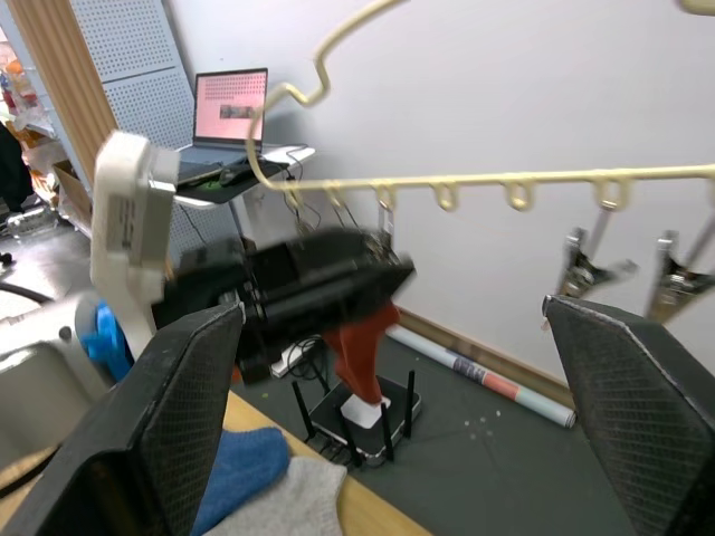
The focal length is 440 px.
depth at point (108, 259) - 15.7 cm
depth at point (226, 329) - 9.4 cm
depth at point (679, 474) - 6.3 cm
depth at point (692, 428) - 6.1 cm
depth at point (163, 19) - 148.1 cm
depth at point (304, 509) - 37.1 cm
